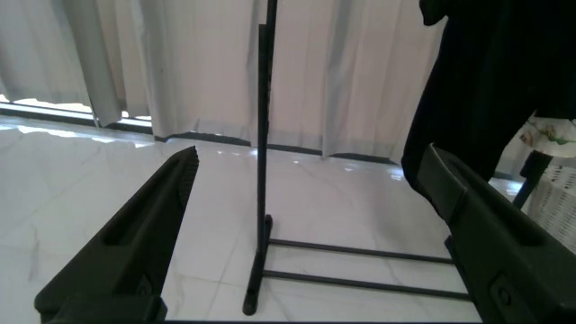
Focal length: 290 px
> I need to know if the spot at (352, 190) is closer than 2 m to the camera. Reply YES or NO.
YES
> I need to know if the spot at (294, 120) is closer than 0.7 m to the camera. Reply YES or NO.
NO
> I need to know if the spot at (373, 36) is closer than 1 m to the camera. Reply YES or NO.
NO
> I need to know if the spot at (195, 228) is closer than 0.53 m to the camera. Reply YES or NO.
NO
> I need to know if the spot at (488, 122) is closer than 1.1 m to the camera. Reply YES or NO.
YES
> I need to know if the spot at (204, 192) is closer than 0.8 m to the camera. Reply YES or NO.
NO
